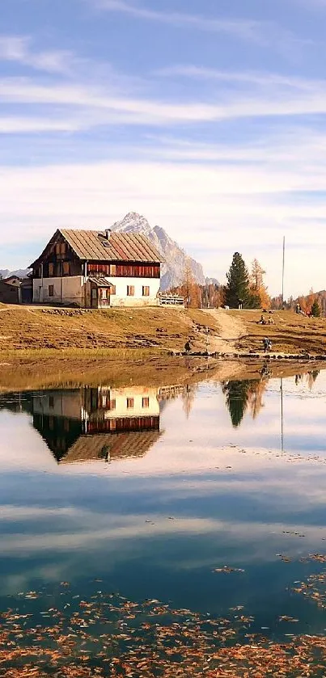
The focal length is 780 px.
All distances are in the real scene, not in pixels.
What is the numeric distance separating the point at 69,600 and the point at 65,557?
277 cm

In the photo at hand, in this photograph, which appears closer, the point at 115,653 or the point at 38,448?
the point at 115,653

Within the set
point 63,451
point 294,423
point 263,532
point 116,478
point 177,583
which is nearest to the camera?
point 177,583

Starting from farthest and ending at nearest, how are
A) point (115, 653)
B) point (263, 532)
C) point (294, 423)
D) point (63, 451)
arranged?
1. point (294, 423)
2. point (63, 451)
3. point (263, 532)
4. point (115, 653)

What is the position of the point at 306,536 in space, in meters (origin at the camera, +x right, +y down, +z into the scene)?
(3.71, 5.12, 20.27)

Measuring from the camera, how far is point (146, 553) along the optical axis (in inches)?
737

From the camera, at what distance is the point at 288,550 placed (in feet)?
62.6

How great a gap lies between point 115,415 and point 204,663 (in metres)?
29.9

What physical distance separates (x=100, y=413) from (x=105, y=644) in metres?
30.0

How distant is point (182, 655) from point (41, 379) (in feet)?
160

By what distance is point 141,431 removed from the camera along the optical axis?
3762 centimetres

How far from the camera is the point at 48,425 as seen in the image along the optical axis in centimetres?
3884

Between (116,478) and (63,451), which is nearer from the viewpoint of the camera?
(116,478)

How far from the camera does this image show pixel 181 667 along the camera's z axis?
12961 millimetres

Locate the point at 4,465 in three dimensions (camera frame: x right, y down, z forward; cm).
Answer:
(-591, 471, 2914)

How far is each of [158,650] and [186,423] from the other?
87.2ft

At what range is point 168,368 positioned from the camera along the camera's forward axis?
7231 cm

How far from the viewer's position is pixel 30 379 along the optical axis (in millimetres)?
61250

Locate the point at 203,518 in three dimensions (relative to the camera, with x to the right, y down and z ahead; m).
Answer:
(1.14, 5.06, 22.03)

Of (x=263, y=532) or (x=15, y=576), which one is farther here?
(x=263, y=532)

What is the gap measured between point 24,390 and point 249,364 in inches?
1237

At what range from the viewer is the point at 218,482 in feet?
87.3

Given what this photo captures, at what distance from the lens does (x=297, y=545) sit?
63.9ft
